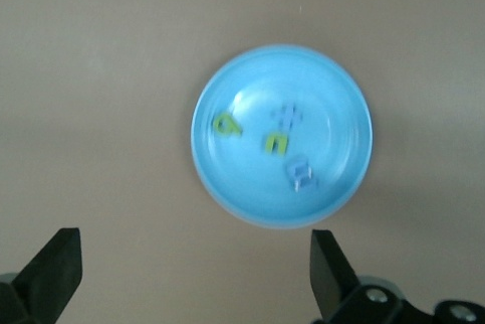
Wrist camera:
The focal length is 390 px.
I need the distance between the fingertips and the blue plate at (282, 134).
30.1 centimeters
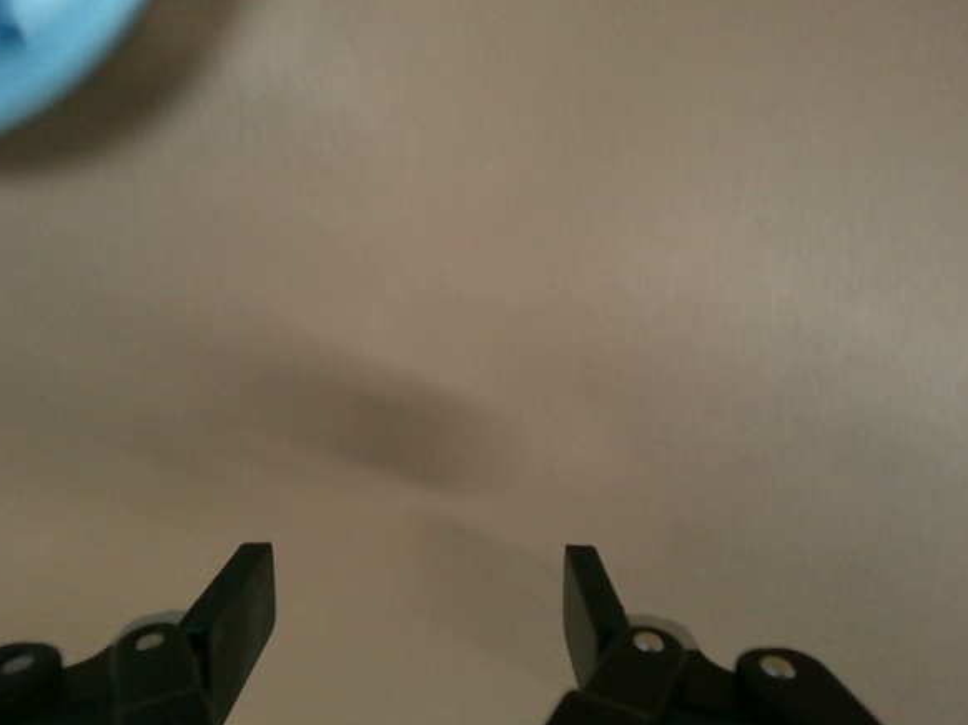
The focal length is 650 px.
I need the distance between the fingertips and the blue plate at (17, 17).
19.5 centimeters
